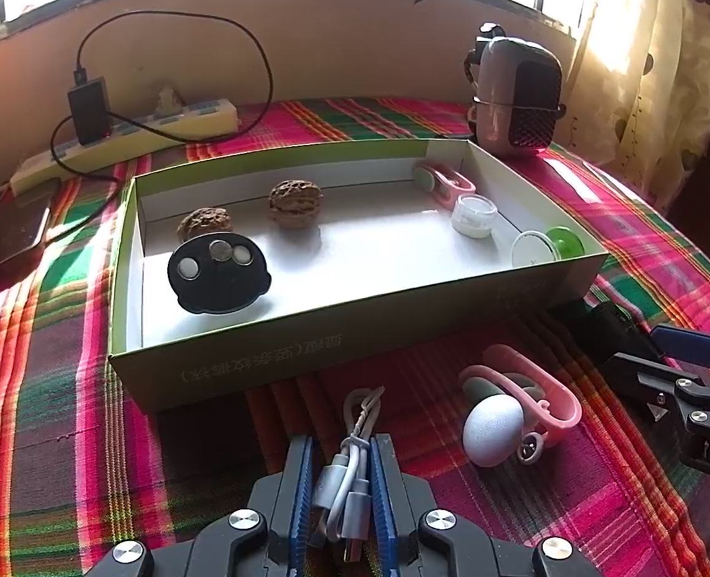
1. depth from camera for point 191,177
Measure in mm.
The depth is 213 millimetres.
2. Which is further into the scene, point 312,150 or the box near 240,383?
Probably point 312,150.
